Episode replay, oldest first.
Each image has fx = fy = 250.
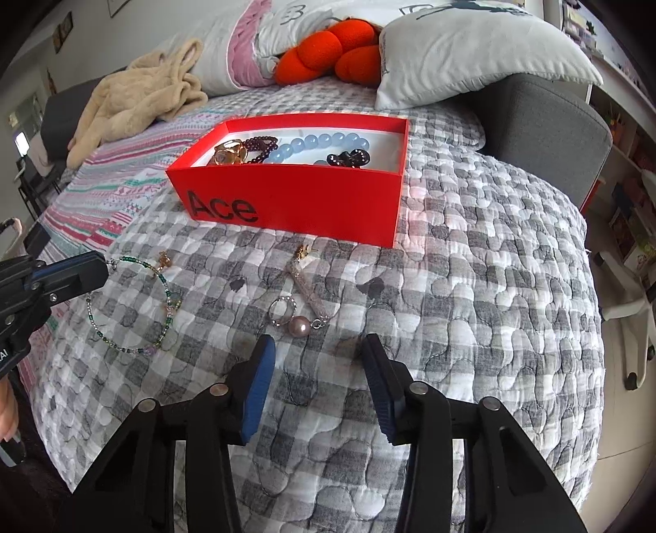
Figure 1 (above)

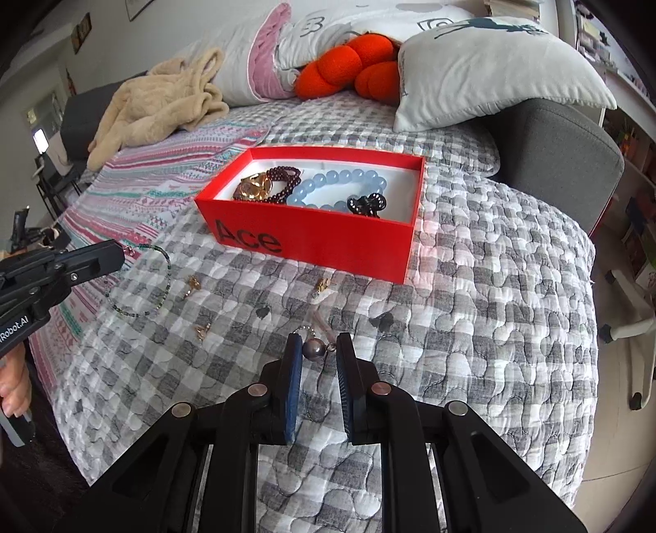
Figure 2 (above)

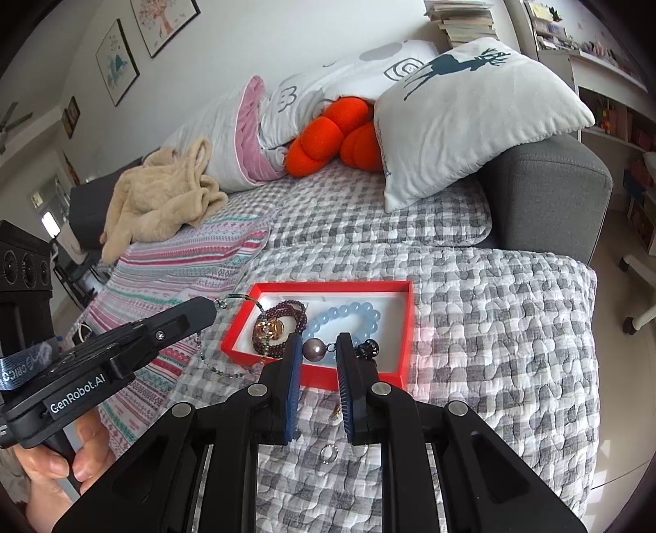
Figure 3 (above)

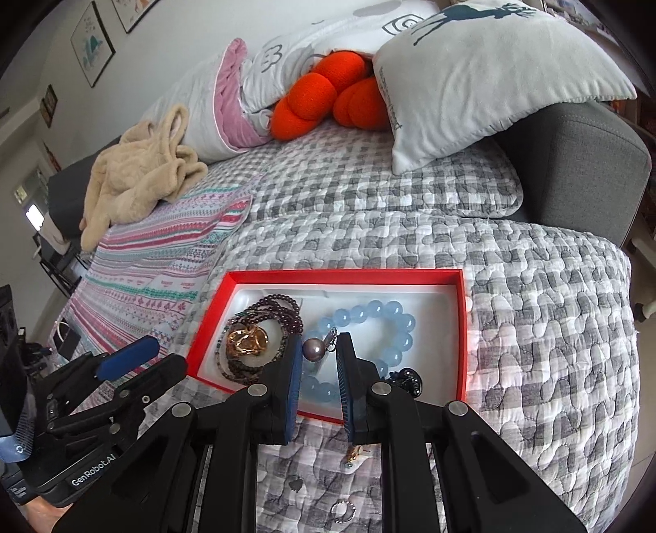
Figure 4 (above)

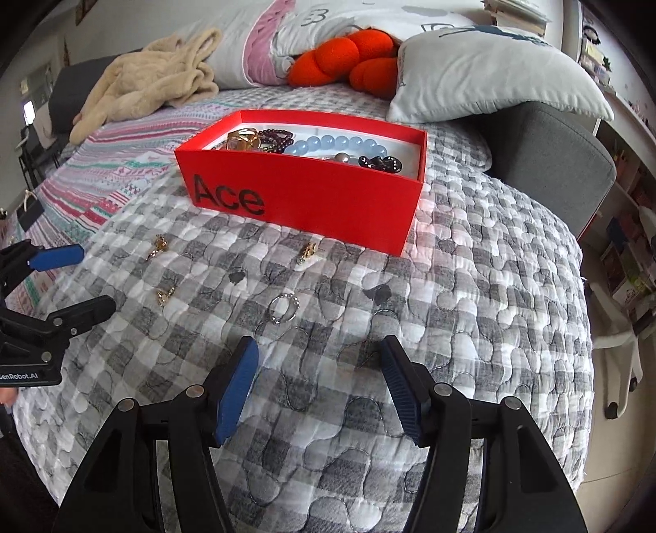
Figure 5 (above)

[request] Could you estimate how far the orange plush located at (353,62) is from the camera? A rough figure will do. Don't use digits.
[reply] forty-nine centimetres
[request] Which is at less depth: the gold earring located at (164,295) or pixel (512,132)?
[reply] the gold earring located at (164,295)
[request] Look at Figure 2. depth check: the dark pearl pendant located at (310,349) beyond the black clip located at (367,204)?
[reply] nope
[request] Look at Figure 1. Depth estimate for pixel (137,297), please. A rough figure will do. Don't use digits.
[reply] sixteen centimetres
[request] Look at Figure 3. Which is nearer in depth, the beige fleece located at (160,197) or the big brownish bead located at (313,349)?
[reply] the big brownish bead
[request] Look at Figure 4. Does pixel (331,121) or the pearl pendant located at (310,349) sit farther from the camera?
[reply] pixel (331,121)
